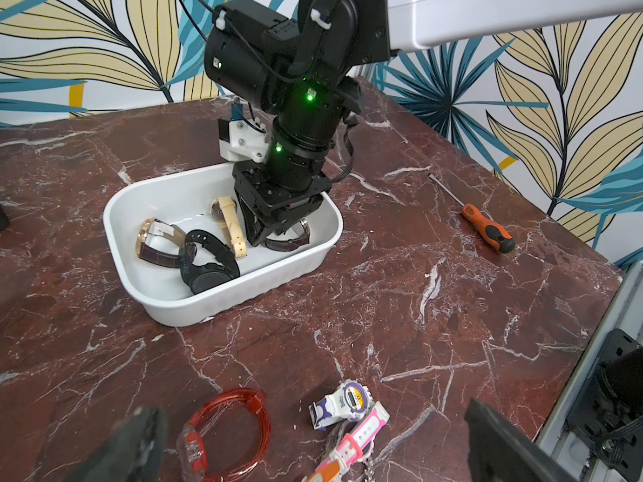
**Question:** How far the fingers are from the pink-and-white strap? Use a full sentence.
**Answer:** The distance from the fingertips to the pink-and-white strap is 206 mm.

**Question:** how far forward along the gripper's pointing direction is the purple-and-white watch relative to the finger tips
Use a full sentence.
**Answer:** The approach depth from the fingertips to the purple-and-white watch is about 127 mm.

**Question:** How far in the gripper's pointing direction does the storage box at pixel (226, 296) lie beyond the fingertips? Use a full sentence.
**Answer:** The gripper's remaining advance to be level with the storage box is 196 mm.

**Question:** Sideways move to line up with the storage box, please. Use a full sentence.
**Answer:** I need to move sideways to line up with the storage box, and the move is 88 mm left.

**Question:** Sideways, where's the purple-and-white watch compared to the fingertips? Use a full sentence.
**Answer:** The left-right offset of the purple-and-white watch with respect to the end effector is 27 mm right.

